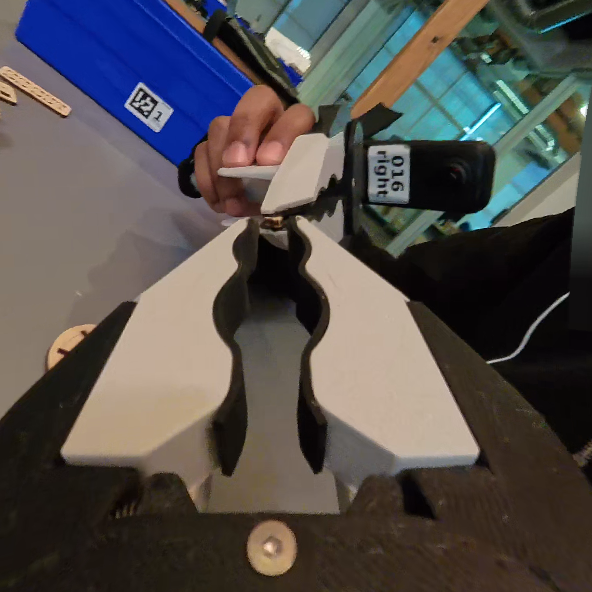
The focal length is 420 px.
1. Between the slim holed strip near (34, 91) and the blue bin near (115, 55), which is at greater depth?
blue bin
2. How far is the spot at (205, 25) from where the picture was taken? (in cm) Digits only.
143.6
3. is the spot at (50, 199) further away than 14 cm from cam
Yes
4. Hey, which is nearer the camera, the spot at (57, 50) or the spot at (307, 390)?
spot at (307, 390)
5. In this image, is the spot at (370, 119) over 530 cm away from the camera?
No
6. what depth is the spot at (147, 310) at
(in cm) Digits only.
9.2
